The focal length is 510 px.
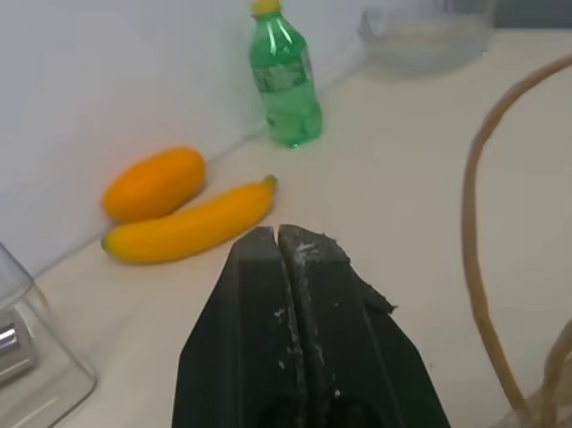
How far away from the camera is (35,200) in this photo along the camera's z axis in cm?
44.6

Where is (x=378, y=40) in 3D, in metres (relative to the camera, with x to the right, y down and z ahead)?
(0.114, -0.216, 0.627)

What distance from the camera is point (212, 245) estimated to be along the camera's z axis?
0.437 m

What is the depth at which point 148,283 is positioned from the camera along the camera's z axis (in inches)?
16.67

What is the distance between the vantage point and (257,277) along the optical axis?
0.074 metres

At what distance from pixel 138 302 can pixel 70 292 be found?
0.079m

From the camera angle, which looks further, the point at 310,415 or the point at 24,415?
the point at 24,415

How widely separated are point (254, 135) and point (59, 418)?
391mm

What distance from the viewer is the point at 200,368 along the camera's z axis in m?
0.063

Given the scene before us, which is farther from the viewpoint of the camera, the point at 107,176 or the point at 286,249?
the point at 107,176

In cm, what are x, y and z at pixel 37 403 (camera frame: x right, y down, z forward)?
(-17.2, 13.2, 33.4)

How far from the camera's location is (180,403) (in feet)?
0.203

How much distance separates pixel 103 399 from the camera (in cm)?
32.8

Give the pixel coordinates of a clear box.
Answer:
(23, 324)

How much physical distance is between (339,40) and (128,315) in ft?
1.541

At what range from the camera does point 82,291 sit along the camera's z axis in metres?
0.435

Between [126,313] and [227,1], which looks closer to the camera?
[126,313]

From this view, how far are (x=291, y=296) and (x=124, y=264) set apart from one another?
1.354ft
